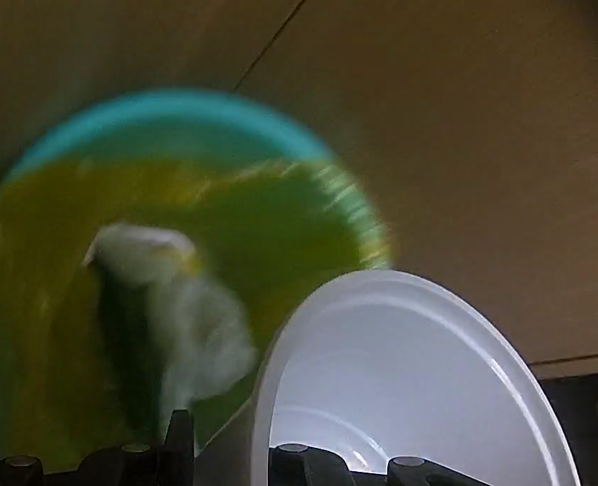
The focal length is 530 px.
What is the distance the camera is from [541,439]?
6.68 inches

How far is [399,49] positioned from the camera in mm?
334

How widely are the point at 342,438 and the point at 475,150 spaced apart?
24.3cm

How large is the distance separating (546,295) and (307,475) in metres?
0.368

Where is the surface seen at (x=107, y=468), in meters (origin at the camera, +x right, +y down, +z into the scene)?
(-0.033, 0.040, 0.082)

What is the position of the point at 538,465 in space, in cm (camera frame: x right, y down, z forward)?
(9.2, 7.8, 16.8)

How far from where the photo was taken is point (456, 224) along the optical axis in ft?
1.347

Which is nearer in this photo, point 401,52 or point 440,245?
point 401,52

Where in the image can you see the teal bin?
[92, 140]

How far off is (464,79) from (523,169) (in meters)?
0.074

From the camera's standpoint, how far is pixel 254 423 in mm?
101

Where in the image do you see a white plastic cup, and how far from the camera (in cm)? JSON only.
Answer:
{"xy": [411, 374], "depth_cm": 18.1}

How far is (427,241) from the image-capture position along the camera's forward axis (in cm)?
44.3

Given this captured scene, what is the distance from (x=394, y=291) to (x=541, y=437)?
0.083 metres

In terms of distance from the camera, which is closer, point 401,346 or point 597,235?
point 401,346

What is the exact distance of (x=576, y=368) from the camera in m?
0.421

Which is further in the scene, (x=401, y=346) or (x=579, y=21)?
(x=579, y=21)

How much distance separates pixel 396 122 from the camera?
37.9 cm

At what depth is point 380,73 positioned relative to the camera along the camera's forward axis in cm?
35.6
